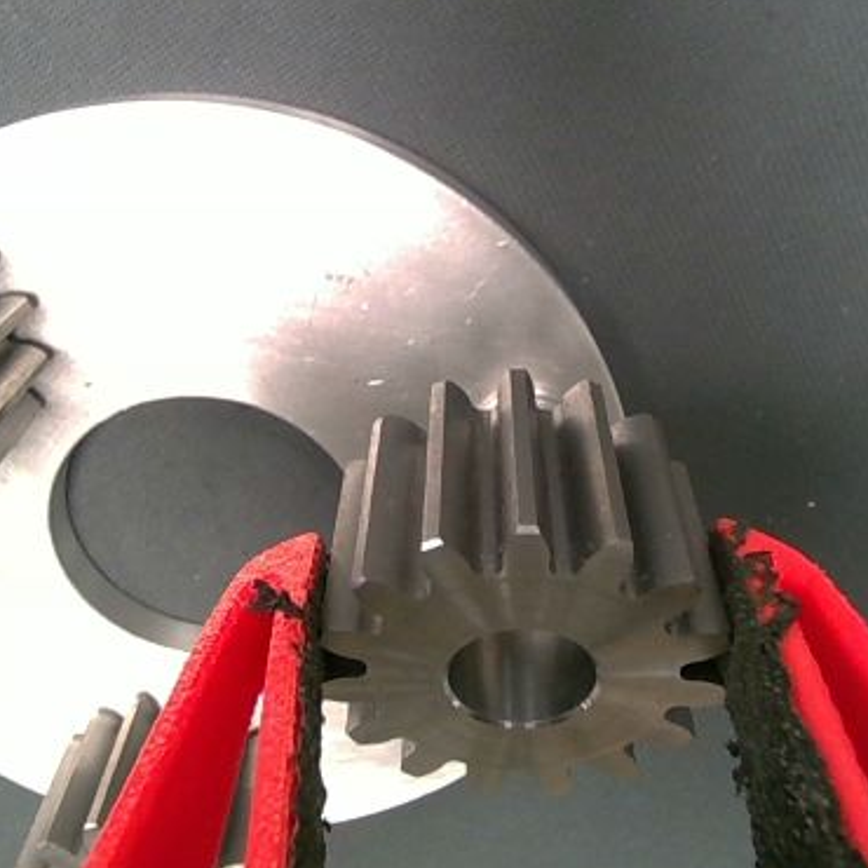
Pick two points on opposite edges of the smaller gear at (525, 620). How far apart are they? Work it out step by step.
True size ~ 4.3 cm
Edges: (523, 770), (529, 373)
Size in pixels = sqrt((529 - 523)**2 + (770 - 373)**2) = 397 px
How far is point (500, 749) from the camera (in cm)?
9.6
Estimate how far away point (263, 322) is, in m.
0.132
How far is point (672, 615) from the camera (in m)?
0.084
